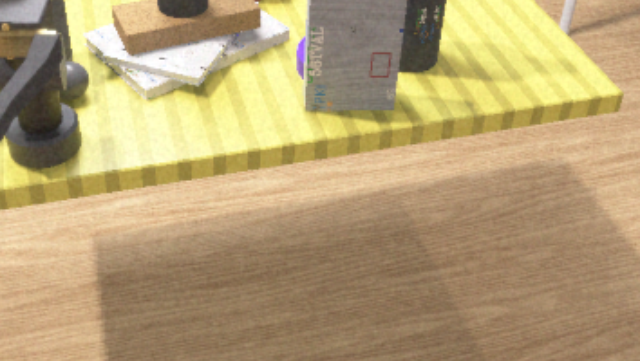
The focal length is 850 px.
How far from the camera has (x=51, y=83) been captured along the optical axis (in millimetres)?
780

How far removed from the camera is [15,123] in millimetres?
833

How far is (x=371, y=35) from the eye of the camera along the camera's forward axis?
0.86m

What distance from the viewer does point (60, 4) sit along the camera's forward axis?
904 mm

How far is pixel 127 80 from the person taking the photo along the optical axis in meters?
0.95

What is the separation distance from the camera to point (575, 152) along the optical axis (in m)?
1.91

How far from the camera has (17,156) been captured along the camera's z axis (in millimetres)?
828

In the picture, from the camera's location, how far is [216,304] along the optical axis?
60.90 inches

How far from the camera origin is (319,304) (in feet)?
5.12
